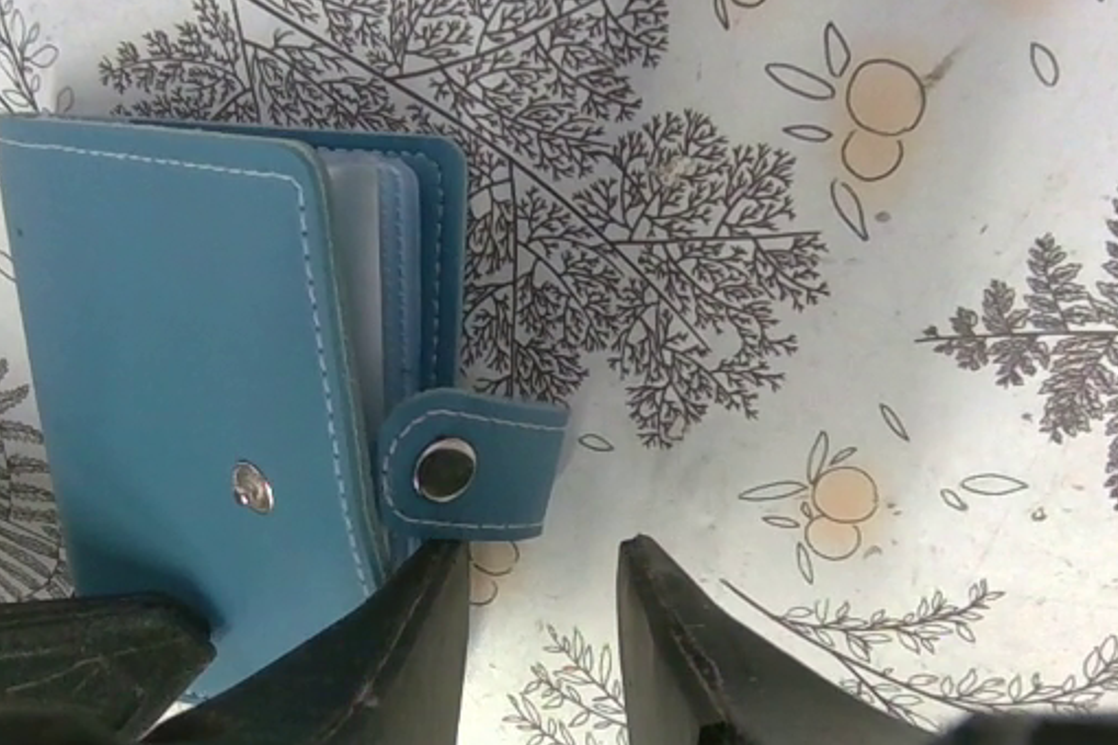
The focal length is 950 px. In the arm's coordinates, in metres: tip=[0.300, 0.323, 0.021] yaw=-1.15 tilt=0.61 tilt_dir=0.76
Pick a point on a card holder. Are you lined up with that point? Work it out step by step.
Card holder: at (248, 496)
Going straight down, the gripper lands at: (562, 520)
Offset right in the image ≈ -0.040 m
Offset up in the image ≈ 0.014 m
Image right, in the arm's axes = (cos(yaw), sin(yaw)) = (cos(-1.15), sin(-1.15)) = (0.408, -0.913)
Image up, in the arm's axes = (-sin(yaw), cos(yaw)) = (0.913, 0.408)
Move = offset right × image right + offset up × image up = -0.040 × (0.408, -0.913) + 0.014 × (0.913, 0.408) = (-0.004, 0.042) m
New position = tip + move = (0.300, 0.323) + (-0.004, 0.042) = (0.296, 0.365) m
Distance to move = √((-0.004)² + 0.042²) = 0.042 m
Lined up (within 0.02 m)? 0.042 ≥ 0.02, so no
